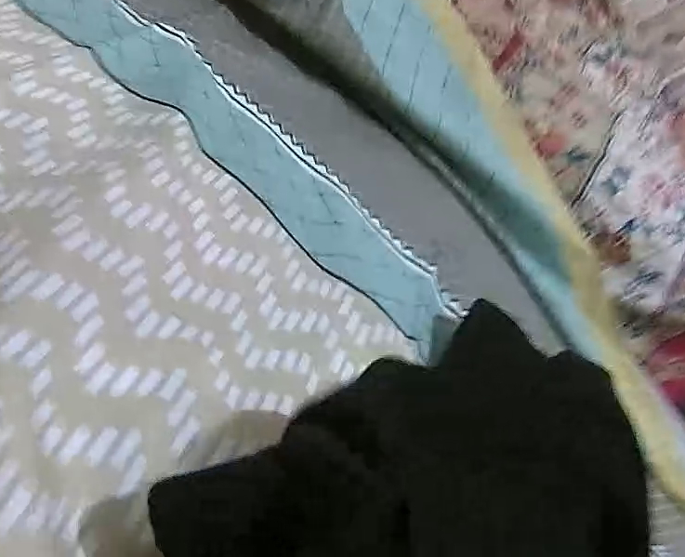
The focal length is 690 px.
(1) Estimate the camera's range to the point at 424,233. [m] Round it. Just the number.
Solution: 0.47
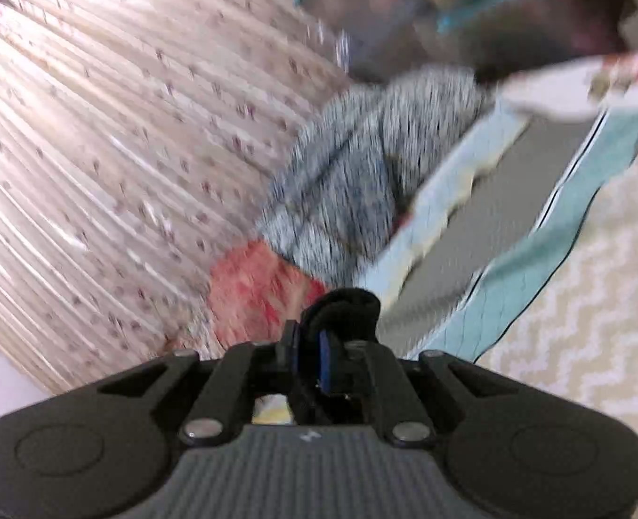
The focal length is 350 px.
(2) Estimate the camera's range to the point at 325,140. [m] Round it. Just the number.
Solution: 0.76
